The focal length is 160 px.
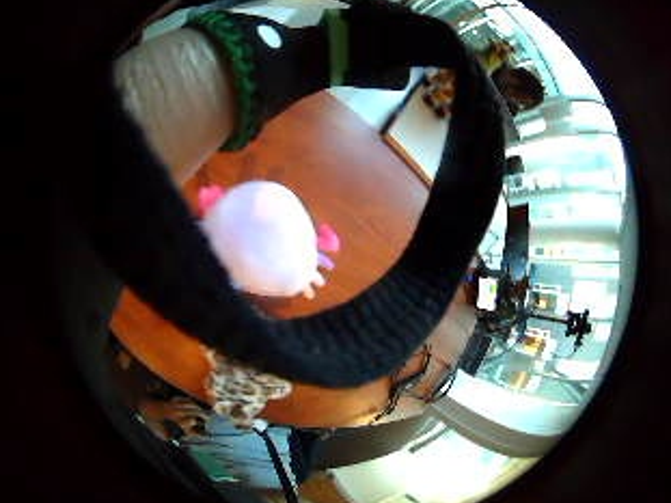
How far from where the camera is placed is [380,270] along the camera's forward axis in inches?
11.24

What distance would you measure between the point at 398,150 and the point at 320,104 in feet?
0.57

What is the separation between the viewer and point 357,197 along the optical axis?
0.26m

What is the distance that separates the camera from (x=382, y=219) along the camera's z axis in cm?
28.1

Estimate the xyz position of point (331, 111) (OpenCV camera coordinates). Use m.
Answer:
(-0.010, -0.251, 0.230)

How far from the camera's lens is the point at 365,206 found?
0.871 feet

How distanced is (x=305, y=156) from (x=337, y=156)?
54 mm

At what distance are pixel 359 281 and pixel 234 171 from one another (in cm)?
25.4

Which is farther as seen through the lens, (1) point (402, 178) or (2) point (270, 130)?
(1) point (402, 178)

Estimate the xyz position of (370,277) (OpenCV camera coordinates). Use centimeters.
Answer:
(5.9, 4.5, 27.8)

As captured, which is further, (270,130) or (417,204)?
(417,204)

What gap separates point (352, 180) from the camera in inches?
9.94

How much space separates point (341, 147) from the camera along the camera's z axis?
0.793 feet

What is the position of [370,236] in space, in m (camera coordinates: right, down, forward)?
(0.059, -0.025, 0.272)

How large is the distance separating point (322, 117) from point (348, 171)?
11.0 cm

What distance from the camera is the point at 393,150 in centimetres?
28.3

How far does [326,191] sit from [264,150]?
11.3cm

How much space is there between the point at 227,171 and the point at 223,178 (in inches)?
0.43

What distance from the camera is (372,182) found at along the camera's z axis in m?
0.27

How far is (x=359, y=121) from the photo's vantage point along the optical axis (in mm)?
252
